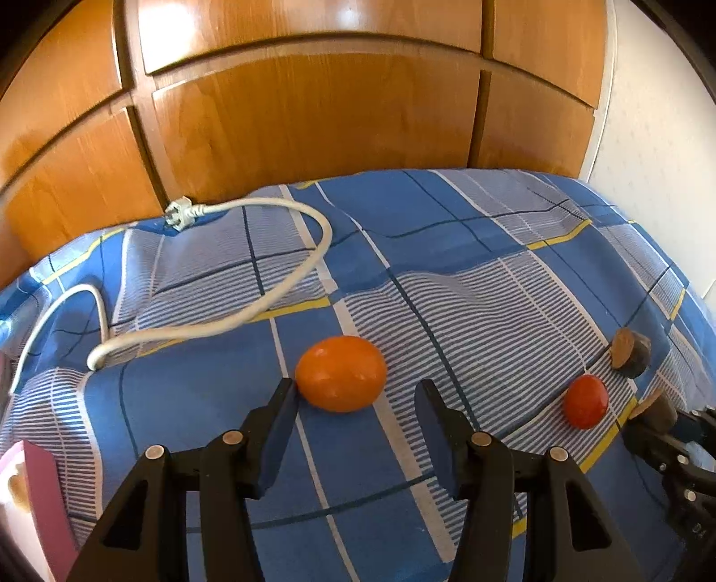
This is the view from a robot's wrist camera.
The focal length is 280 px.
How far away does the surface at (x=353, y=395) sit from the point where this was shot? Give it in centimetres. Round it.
11 centimetres.

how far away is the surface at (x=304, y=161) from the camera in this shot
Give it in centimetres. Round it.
26 centimetres.

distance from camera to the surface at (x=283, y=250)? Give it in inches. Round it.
7 inches.

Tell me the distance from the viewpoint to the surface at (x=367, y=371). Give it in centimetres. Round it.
11 centimetres.

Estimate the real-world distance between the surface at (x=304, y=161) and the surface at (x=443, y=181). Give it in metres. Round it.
0.15 metres.

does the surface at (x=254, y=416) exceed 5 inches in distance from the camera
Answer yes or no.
No.

